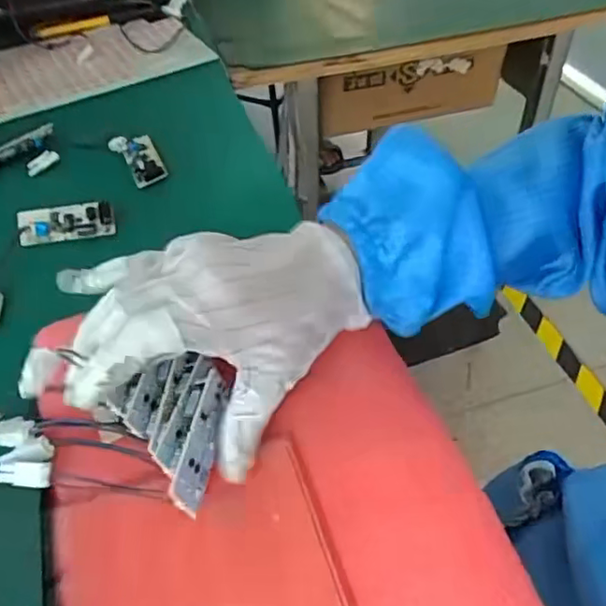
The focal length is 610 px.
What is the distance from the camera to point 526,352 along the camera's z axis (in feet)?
3.952

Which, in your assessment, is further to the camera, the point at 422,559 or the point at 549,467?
the point at 549,467

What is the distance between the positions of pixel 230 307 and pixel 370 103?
2.016ft

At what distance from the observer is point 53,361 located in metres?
0.257

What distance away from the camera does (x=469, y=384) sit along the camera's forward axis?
3.888ft

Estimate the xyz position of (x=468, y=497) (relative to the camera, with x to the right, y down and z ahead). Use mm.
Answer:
(76, 89, 277)

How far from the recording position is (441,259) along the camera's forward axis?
0.324 m

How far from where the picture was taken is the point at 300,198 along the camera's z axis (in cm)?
82.9

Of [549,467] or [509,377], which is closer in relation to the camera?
[549,467]

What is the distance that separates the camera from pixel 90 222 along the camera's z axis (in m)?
0.434

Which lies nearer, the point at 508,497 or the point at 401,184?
the point at 401,184

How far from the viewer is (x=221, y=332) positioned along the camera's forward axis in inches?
10.99

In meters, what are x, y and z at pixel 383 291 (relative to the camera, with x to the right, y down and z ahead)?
(0.043, -0.006, 0.322)

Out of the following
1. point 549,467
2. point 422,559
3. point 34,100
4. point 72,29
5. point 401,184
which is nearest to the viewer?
point 422,559

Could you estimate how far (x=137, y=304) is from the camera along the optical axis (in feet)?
0.931

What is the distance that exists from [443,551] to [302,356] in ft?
0.354

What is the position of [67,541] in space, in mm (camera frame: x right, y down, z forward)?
(-105, 106, 269)

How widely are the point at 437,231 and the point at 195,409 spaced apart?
15.6 centimetres

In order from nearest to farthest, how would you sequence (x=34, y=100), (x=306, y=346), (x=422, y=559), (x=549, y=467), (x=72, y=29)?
(x=422, y=559)
(x=306, y=346)
(x=549, y=467)
(x=34, y=100)
(x=72, y=29)

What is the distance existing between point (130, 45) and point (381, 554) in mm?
581

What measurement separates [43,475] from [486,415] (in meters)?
1.018

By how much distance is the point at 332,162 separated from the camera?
145.1 cm

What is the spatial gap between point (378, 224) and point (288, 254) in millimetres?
52
